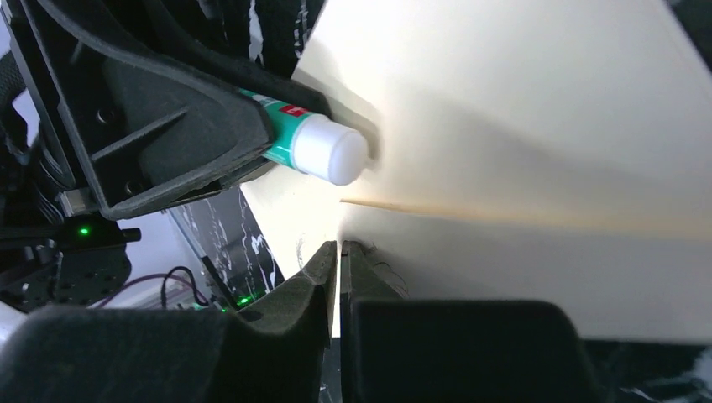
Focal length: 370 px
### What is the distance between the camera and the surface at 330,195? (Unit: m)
0.155 m

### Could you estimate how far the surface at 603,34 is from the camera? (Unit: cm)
6.0 cm

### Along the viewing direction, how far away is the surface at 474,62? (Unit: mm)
80 mm

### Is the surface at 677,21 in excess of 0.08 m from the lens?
nope

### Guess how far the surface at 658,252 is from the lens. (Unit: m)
0.066 m

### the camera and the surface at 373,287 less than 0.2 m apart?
yep

